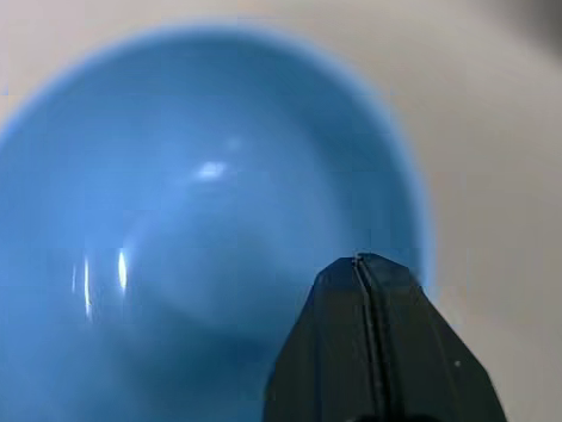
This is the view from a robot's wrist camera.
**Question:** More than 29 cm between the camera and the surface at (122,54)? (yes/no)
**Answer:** No

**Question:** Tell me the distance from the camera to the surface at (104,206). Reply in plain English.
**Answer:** The camera is separated from the surface at (104,206) by 16.5 cm.

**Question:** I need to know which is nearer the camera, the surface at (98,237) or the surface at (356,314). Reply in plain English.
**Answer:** Checking the surface at (98,237) against the surface at (356,314), the one with less depth is the surface at (356,314).

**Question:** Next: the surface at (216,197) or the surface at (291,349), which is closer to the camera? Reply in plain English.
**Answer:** The surface at (216,197) and the surface at (291,349) differ in depth, and the closer of them is the surface at (291,349).

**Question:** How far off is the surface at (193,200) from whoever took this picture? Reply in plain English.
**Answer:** In camera coordinates, the surface at (193,200) has a depth of 16.6 cm.

